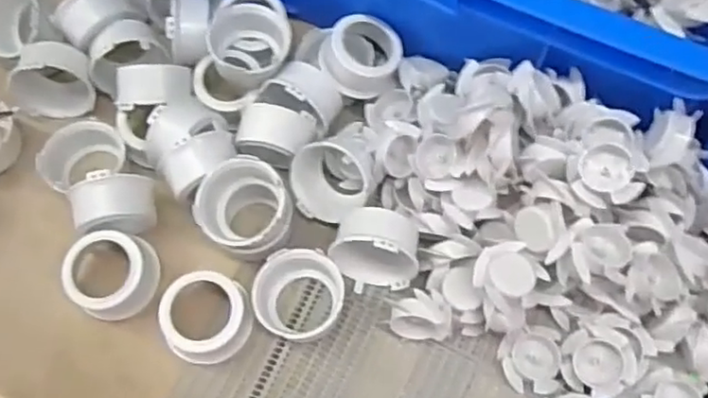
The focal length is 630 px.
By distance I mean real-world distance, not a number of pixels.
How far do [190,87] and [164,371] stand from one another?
7.39 inches

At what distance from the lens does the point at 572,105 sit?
1.238 ft

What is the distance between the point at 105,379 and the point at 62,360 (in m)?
0.032

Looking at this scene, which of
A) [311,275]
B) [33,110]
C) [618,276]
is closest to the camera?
[618,276]

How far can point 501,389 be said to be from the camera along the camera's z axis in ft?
1.236

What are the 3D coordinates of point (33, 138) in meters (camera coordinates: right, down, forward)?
(-0.227, -0.043, 0.447)

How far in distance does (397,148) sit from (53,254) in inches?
9.11

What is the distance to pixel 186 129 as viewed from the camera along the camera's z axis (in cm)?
38.9

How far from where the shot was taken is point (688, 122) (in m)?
0.335

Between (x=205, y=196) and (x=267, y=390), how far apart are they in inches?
4.79

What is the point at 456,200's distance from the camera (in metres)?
0.387

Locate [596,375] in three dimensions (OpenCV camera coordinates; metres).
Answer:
(0.140, 0.102, 0.367)

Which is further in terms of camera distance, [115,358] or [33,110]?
[33,110]

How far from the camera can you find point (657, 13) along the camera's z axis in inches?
13.79

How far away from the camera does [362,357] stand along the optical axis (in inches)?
15.05

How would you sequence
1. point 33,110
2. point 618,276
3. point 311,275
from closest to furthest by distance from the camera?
point 618,276 < point 311,275 < point 33,110

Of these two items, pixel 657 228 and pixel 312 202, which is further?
pixel 312 202

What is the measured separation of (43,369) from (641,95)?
15.41 inches

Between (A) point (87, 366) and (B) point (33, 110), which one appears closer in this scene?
(A) point (87, 366)

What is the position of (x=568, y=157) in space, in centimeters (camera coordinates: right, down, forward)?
(12.1, -2.4, 35.9)

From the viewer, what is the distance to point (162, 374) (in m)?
0.376

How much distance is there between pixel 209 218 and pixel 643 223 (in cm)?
25.5

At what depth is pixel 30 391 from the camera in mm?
371
